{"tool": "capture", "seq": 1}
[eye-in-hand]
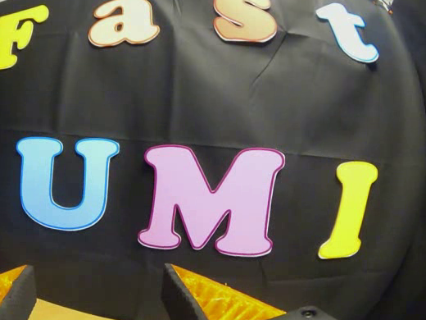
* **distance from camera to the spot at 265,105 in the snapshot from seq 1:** 67.6cm
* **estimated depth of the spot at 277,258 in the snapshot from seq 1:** 65.5cm
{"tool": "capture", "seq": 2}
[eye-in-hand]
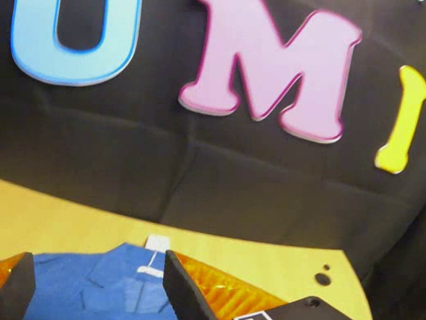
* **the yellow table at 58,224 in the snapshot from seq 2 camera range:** 47.9cm
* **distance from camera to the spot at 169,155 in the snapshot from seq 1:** 65.3cm
